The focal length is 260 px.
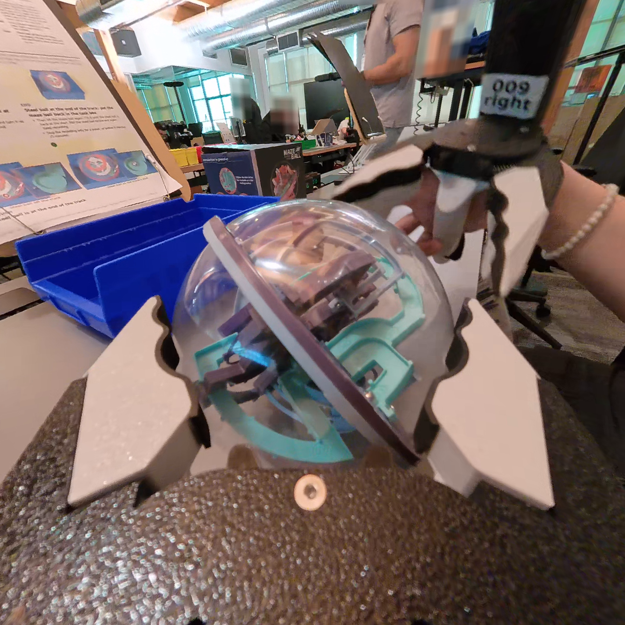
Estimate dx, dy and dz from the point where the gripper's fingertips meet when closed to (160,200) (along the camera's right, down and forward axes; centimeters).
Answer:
(-27.1, -18.6, 31.5)

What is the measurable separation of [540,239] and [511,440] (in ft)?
0.945

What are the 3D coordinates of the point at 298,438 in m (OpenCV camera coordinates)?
(-0.005, 0.047, 0.099)

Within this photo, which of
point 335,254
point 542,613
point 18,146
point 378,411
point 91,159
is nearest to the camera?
point 542,613

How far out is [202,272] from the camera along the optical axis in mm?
118

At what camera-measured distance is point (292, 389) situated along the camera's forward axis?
93 mm

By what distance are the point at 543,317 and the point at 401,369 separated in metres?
1.776

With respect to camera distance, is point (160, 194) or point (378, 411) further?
point (160, 194)

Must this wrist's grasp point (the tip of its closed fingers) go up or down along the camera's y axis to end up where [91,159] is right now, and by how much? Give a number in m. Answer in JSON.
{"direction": "up", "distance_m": 0.228}

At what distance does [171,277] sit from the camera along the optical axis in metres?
0.298

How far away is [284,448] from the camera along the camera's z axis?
10.0 centimetres

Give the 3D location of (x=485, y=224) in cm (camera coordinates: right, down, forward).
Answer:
(16.3, -8.3, 24.8)

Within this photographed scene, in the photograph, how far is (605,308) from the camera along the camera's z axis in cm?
142.6

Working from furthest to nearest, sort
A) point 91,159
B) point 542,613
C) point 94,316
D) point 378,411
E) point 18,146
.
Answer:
1. point 91,159
2. point 18,146
3. point 94,316
4. point 378,411
5. point 542,613

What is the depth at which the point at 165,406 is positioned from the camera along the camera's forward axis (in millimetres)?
70

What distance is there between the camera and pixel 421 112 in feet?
10.580

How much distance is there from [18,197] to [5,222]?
0.141 feet

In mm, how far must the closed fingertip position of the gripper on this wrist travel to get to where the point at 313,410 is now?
77

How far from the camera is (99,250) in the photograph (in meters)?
0.400

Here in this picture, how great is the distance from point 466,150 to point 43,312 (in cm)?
55.3

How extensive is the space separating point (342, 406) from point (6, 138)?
56.5cm

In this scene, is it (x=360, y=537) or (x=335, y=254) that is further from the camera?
(x=335, y=254)

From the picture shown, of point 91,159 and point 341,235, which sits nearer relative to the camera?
point 341,235

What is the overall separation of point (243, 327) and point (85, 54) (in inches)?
25.92

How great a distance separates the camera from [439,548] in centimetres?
4.3

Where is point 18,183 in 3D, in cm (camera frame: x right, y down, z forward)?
(-39.5, -17.3, 35.2)

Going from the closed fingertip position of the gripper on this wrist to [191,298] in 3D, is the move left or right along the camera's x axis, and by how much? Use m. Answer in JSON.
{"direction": "left", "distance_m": 0.054}
